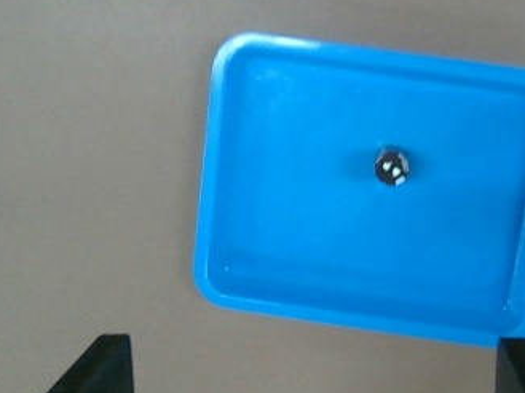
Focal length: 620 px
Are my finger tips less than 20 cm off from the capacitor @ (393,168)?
no

